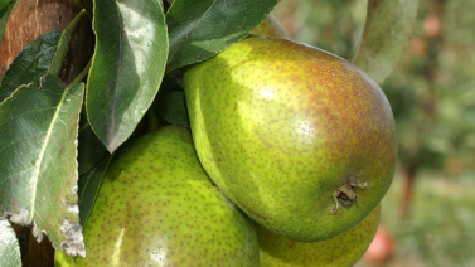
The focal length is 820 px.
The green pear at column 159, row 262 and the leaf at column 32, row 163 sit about 5.9cm from each other.
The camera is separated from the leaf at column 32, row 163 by 29.0cm.
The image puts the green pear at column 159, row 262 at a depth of 30.4cm.
